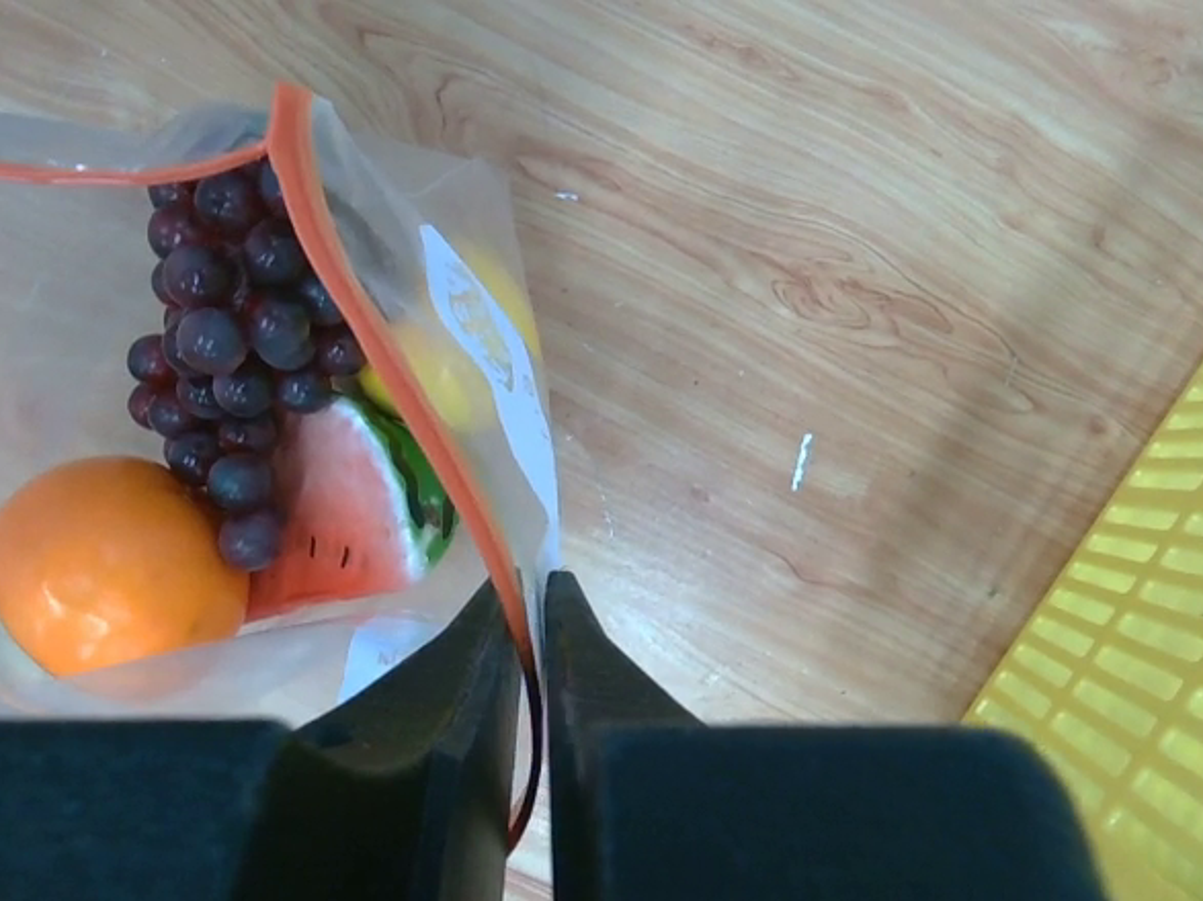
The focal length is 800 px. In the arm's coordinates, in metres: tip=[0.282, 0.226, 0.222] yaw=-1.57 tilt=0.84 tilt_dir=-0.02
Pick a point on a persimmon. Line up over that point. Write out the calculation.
Persimmon: at (107, 572)
Spot straight below the gripper: (540, 517)
Error right in the image ≈ -0.121 m
Error up in the image ≈ -0.008 m
Image right, in the arm's axes = (cos(yaw), sin(yaw)) = (cos(-1.57), sin(-1.57)) = (0.001, -1.000)
Image up, in the arm's axes = (-sin(yaw), cos(yaw)) = (1.000, 0.001)
Move = error right × image right + error up × image up = -0.121 × (0.001, -1.000) + (-0.008) × (1.000, 0.001) = (-0.008, 0.121) m
Goal = tip + move = (0.282, 0.226) + (-0.008, 0.121) = (0.274, 0.347) m
Length of the move = √((-0.008)² + 0.121²) = 0.121 m
Lined up already (within 0.02 m)? 0.121 ≥ 0.02, so no
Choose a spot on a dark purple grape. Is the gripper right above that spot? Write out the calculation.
Dark purple grape: at (249, 537)
Spot straight below the gripper: (540, 517)
Error right in the image ≈ -0.089 m
Error up in the image ≈ 0.000 m
Image right, in the arm's axes = (cos(yaw), sin(yaw)) = (cos(-1.57), sin(-1.57)) = (0.001, -1.000)
Image up, in the arm's axes = (-sin(yaw), cos(yaw)) = (1.000, 0.001)
Move = error right × image right + error up × image up = -0.089 × (0.001, -1.000) + 0.000 × (1.000, 0.001) = (0.000, 0.089) m
Goal = tip + move = (0.282, 0.226) + (0.000, 0.089) = (0.282, 0.315) m
Length of the move = √(0.000² + 0.089²) = 0.089 m
Lined up (within 0.02 m)? 0.089 ≥ 0.02, so no
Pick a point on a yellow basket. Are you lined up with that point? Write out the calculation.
Yellow basket: at (1113, 676)
Spot straight below the gripper: (540, 517)
Error right in the image ≈ 0.203 m
Error up in the image ≈ -0.050 m
Image right, in the arm's axes = (cos(yaw), sin(yaw)) = (cos(-1.57), sin(-1.57)) = (0.001, -1.000)
Image up, in the arm's axes = (-sin(yaw), cos(yaw)) = (1.000, 0.001)
Move = error right × image right + error up × image up = 0.203 × (0.001, -1.000) + (-0.050) × (1.000, 0.001) = (-0.050, -0.203) m
Goal = tip + move = (0.282, 0.226) + (-0.050, -0.203) = (0.232, 0.023) m
Length of the move = √((-0.050)² + (-0.203)²) = 0.209 m
Lined up (within 0.02 m)? 0.209 ≥ 0.02, so no
